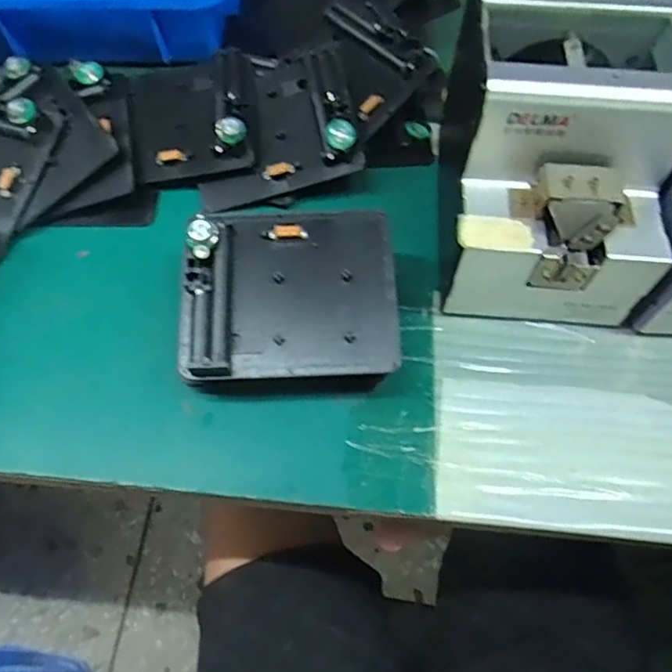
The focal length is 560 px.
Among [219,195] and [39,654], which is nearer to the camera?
[219,195]

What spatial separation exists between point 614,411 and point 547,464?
61 millimetres

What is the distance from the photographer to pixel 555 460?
353 millimetres

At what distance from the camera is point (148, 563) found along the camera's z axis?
3.434 feet

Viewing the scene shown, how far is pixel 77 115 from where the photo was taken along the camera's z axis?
0.448 metres

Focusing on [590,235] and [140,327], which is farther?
[140,327]

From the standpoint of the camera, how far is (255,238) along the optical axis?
1.190 feet

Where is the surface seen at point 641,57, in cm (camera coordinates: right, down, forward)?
(20.0, -18.2, 36.7)

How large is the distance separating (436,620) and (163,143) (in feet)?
1.662

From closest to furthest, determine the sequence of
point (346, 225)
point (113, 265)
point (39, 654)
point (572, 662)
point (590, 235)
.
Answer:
point (590, 235)
point (346, 225)
point (113, 265)
point (572, 662)
point (39, 654)

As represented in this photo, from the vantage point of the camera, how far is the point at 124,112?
0.466m

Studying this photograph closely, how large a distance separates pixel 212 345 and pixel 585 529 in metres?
0.249

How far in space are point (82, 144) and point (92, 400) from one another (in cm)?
20.8

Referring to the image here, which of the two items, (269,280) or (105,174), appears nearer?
(269,280)

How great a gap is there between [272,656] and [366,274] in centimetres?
33.4

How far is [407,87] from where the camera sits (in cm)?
46.8

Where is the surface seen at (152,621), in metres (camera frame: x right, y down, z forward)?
(-0.320, 0.494, 0.977)

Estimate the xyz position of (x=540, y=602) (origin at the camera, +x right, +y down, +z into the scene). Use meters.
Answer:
(0.177, 0.231, 0.494)

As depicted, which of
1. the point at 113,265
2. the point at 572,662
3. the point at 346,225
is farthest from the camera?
the point at 572,662

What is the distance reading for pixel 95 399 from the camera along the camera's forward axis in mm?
376

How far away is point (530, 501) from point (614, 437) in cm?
7.1

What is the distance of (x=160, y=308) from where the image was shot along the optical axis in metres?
0.401

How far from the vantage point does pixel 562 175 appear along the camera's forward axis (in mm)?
324
